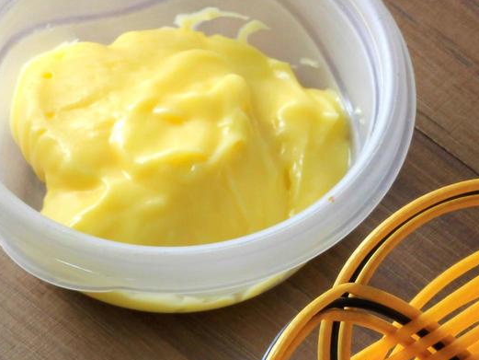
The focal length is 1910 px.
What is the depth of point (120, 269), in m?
0.444
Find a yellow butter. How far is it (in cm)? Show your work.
Location: (176, 134)
Opposite edges: (11, 123), (348, 148)
Apparent span = sqrt((348 - 11)^2 + (148 - 123)^2) = 338 px
Actual span ≈ 8.3 cm
Distance = focal length * actual span / apparent span = 1910 * 8.3 / 338 = 46.9 cm
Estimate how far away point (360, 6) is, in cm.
47.8
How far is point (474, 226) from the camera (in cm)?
48.6
